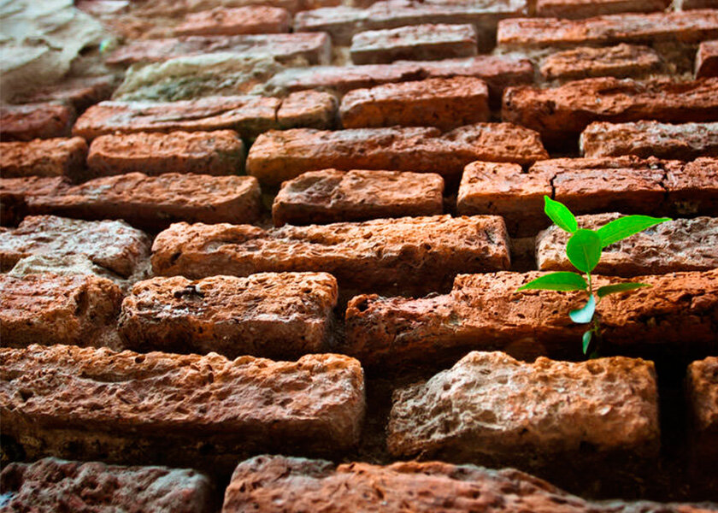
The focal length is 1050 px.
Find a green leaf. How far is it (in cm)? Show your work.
Position in the image: (626, 227)
Edge pixels: (598, 235), (669, 217)
Size in pixels = √((669 - 598)² + (235 - 217)²) = 73 px
True size ≈ 4.0 cm
Depth = focal length × true size / size in pixels = 1050 × 4.0 / 73 = 57.5 cm
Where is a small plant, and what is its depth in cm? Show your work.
Position in the image: (586, 262)
Edge pixels: (583, 351), (595, 230)
Size in pixels = √((595 - 583)² + (351 - 230)²) = 122 px
True size ≈ 6.7 cm
Depth = focal length × true size / size in pixels = 1050 × 6.7 / 122 = 57.7 cm
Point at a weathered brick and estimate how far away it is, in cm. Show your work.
Position in the image: (339, 251)
Edge pixels: (155, 251), (506, 251)
Size in pixels = 506 - 155 = 351 px
True size ≈ 22.6 cm
Depth = focal length × true size / size in pixels = 1050 × 22.6 / 351 = 67.6 cm
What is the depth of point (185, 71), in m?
0.91
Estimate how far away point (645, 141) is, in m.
0.72
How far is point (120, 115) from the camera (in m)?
0.86
